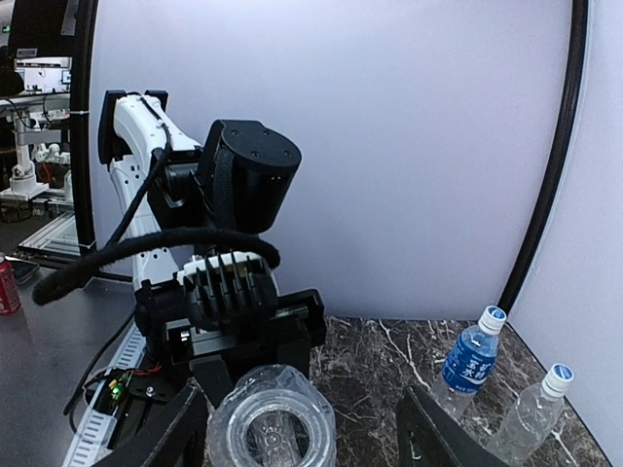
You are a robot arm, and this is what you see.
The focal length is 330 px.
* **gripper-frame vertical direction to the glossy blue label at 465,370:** down
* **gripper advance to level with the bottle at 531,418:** 0.09 m
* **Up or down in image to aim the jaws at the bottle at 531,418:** down
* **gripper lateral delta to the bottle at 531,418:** 0.25 m right
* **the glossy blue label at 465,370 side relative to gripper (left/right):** right
